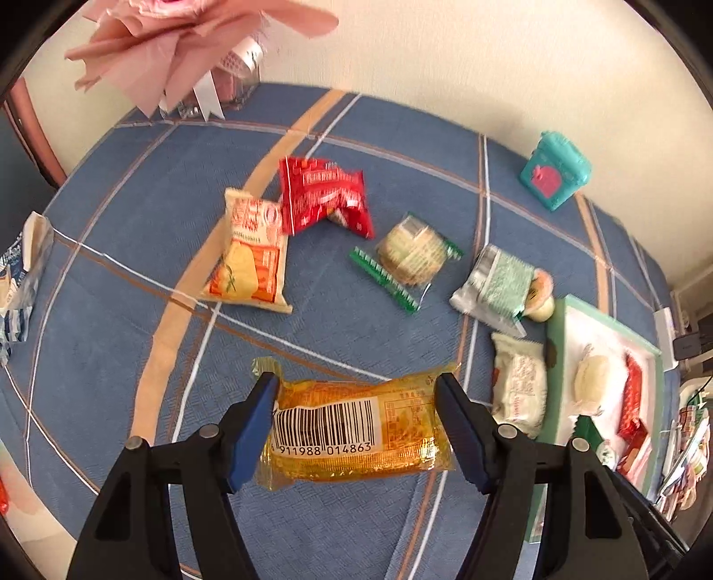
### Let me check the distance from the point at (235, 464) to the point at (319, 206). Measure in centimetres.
about 17.5cm

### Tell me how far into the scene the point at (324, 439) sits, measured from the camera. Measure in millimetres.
about 106mm

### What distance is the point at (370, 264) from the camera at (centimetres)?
about 20.8cm

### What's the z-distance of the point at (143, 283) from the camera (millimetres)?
about 187mm

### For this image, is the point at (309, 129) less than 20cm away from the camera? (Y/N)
N

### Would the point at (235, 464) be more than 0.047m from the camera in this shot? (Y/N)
Y

